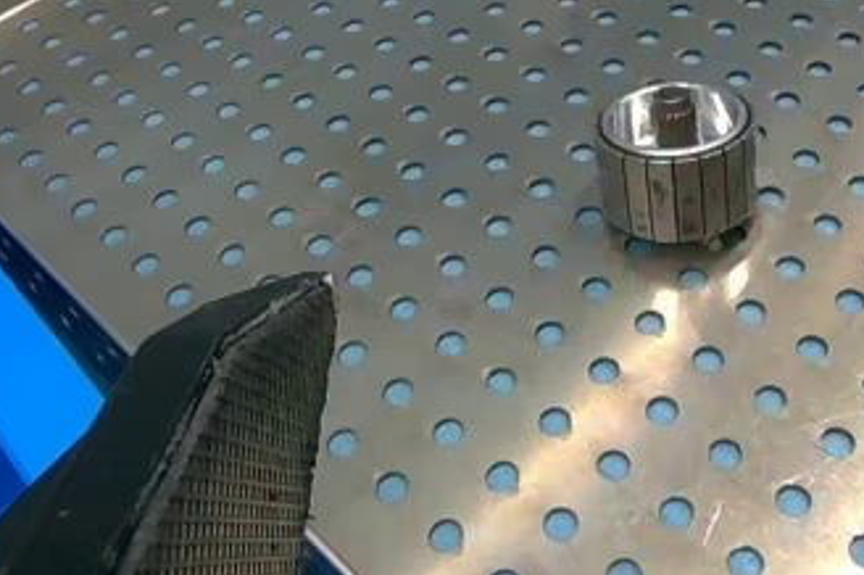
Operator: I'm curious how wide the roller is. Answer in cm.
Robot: about 3.5 centimetres
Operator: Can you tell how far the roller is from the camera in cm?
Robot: about 22.5 centimetres
